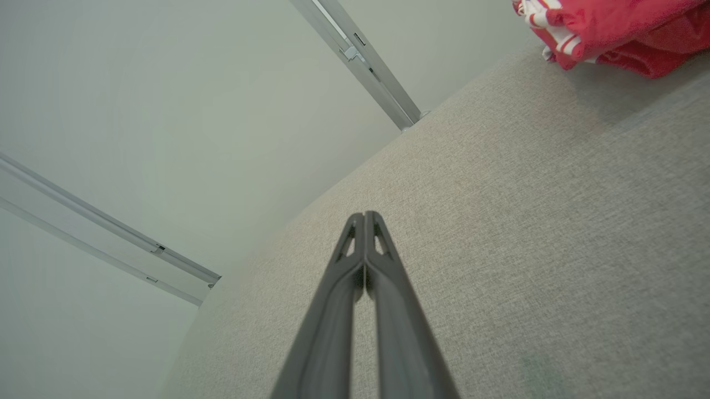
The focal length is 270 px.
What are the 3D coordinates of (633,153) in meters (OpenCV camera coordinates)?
(0.181, -0.030, 0.170)

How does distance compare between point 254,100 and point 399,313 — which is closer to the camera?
point 399,313

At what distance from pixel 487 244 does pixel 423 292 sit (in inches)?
2.42

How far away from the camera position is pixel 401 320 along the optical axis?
2.47 inches

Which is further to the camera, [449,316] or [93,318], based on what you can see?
[93,318]

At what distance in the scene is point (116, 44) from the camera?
63.4cm

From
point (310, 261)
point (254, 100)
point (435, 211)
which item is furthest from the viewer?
point (254, 100)

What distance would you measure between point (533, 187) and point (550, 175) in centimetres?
1.4

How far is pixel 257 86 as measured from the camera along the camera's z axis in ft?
2.307

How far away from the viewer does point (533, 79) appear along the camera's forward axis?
28.7 cm

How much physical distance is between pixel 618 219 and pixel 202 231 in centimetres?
112.2

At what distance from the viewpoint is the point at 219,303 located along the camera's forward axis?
1.755 feet

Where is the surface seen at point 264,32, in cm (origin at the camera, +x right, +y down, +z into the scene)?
(-21.1, -39.2, 63.2)

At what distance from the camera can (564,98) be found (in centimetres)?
23.7

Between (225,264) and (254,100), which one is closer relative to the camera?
(254,100)

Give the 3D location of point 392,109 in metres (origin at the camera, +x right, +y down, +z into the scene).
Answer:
(0.103, -0.243, 0.739)

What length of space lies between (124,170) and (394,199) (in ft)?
3.086

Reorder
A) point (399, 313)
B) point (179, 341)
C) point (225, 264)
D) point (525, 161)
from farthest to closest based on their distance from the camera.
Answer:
point (225, 264) > point (179, 341) > point (525, 161) > point (399, 313)

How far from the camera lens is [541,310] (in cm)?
15.6

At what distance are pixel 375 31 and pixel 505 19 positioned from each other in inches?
11.62

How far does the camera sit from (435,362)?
0.054 meters

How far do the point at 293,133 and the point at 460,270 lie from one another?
672 mm

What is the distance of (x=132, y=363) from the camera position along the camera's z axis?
842mm
